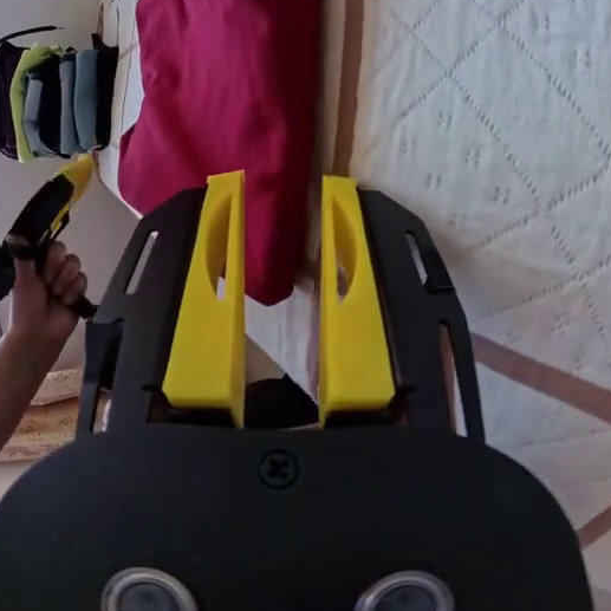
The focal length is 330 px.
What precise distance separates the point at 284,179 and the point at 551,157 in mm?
113

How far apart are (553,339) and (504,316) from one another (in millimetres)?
21

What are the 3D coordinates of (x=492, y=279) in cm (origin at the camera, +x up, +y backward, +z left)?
(0.6, -11.0, -6.8)

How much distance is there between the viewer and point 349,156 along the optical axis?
0.140 metres

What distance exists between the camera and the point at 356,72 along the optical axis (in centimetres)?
11.9

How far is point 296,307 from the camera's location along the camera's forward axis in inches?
8.28

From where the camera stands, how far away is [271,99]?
129 mm

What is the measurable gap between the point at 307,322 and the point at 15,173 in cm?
118.6

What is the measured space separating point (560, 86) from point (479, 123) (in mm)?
31

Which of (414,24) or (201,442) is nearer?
(201,442)

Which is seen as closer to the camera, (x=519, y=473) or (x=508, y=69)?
(x=519, y=473)

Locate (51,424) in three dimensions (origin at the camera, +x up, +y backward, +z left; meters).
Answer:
(-0.514, -1.018, 0.937)

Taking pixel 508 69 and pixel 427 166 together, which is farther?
pixel 427 166

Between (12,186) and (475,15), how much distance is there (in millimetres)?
1289

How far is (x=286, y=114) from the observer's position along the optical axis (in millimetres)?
133

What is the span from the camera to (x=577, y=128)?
0.069 meters

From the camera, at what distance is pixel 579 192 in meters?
0.076

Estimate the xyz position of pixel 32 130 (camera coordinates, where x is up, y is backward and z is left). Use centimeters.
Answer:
(35.4, -51.1, 62.3)

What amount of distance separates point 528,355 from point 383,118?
110mm

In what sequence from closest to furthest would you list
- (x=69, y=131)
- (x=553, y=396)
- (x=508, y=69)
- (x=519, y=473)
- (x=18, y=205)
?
(x=519, y=473) < (x=508, y=69) < (x=553, y=396) < (x=69, y=131) < (x=18, y=205)

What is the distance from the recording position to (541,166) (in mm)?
82

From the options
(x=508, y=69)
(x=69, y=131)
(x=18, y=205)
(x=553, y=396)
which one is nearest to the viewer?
(x=508, y=69)

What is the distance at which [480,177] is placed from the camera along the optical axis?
0.327 ft
